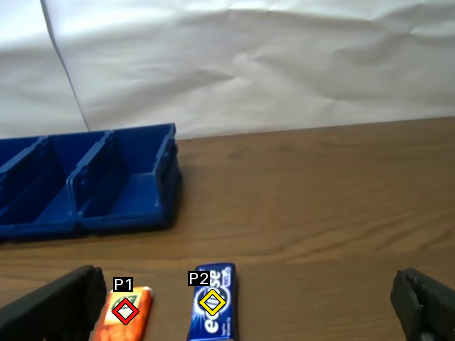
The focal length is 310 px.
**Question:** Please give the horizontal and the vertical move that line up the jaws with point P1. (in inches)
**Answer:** 4.3 in left; 6.1 in down.

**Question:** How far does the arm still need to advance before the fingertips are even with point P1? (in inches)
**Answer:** 4.0 in.

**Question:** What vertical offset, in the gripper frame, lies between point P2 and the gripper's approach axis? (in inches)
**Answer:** 5.7 in down.

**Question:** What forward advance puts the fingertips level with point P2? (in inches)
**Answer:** 4.1 in.

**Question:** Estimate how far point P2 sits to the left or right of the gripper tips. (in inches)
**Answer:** 1.4 in left.

